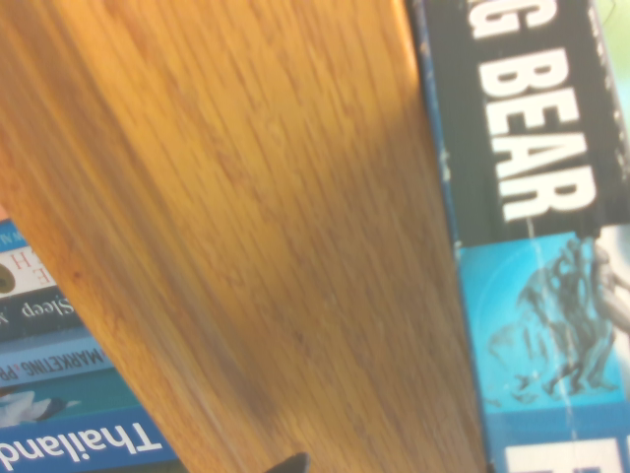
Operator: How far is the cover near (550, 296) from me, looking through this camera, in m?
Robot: 0.086 m
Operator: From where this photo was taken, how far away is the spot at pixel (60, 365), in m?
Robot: 0.286 m
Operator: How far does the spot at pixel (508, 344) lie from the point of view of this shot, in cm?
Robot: 8.7 cm
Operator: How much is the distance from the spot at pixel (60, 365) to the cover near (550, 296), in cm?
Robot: 25.9 cm
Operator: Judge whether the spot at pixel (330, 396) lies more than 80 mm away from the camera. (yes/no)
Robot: yes
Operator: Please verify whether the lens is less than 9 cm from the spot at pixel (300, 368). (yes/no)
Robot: no
